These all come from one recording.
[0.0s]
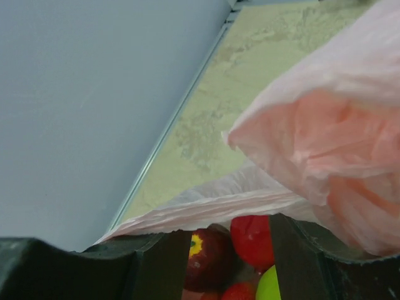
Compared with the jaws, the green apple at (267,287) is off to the right.
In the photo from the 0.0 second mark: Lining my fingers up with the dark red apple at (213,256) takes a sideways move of 17 mm left.
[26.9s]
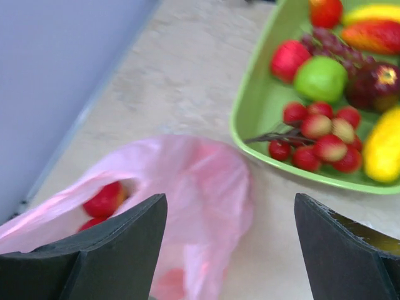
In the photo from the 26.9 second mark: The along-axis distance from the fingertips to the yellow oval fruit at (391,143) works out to 174 mm.
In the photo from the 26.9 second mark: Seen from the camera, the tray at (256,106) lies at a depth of 474 mm.
